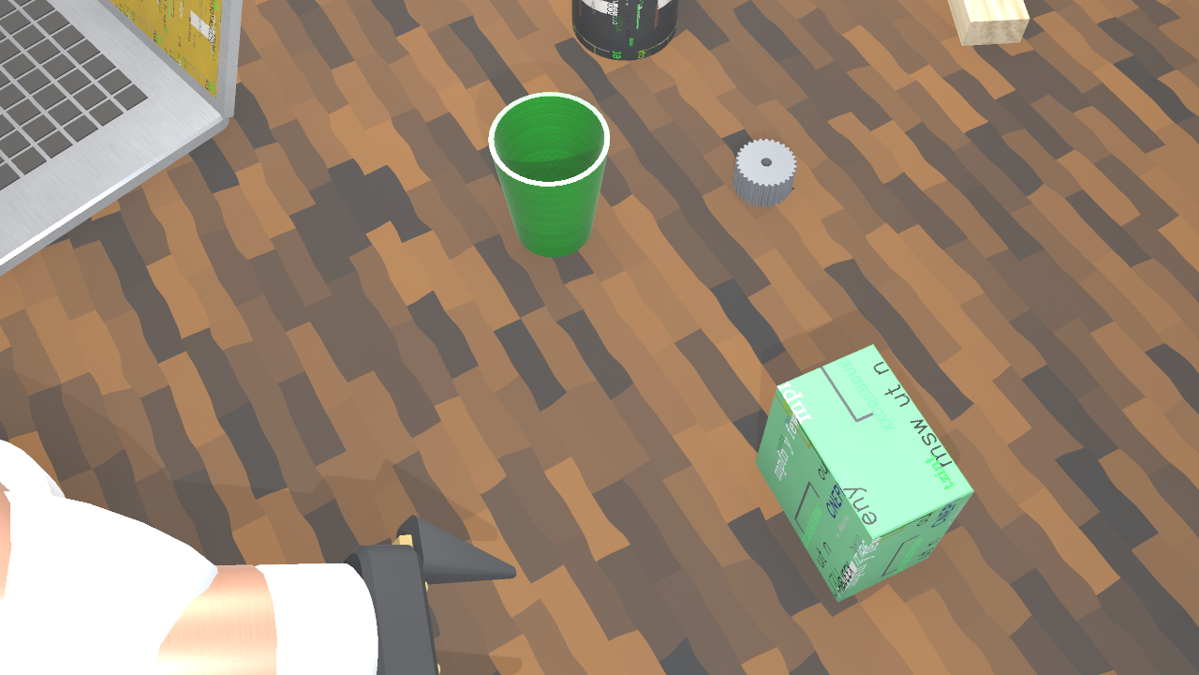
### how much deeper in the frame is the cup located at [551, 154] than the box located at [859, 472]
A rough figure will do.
165 mm

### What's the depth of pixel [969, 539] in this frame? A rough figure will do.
637 mm

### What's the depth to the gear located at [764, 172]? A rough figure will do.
736 mm

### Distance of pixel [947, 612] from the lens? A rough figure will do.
616 mm

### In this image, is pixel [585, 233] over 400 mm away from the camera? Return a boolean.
true

